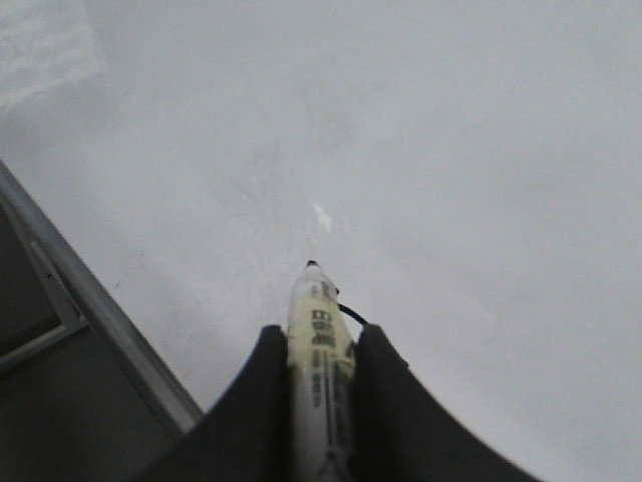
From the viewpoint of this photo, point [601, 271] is 221 millimetres away.
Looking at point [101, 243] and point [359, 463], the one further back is point [101, 243].
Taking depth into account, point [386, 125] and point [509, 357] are 140 millimetres apart.
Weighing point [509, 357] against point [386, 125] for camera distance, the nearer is point [509, 357].
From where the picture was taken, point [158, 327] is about 341 millimetres away.
